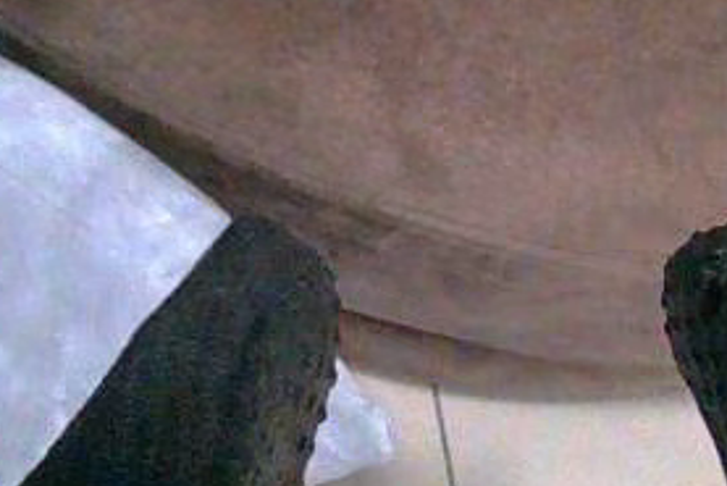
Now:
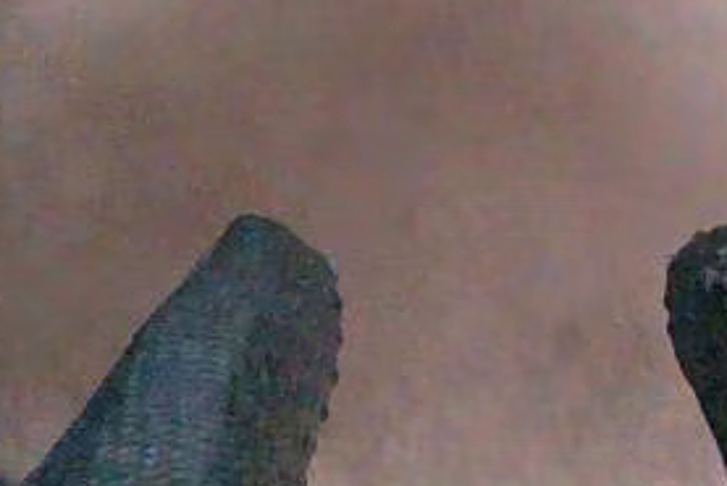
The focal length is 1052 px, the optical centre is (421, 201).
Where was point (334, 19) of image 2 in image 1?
out of view
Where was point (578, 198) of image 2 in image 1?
out of view
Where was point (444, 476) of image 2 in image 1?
[493, 99]
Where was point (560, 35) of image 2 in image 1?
out of view
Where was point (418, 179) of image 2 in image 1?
out of view
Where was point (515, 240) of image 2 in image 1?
out of view
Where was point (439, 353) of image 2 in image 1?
out of view
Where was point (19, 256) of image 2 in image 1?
out of view
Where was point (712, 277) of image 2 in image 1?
on the gripper
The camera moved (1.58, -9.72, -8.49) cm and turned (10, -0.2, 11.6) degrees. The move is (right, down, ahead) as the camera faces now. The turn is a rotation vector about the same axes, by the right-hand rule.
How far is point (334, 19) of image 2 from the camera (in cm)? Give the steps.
In image 1: out of view, so can't triangulate
Depth ≈ 58.3 cm
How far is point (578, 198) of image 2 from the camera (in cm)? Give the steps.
In image 1: out of view, so can't triangulate
Depth ≈ 52.0 cm
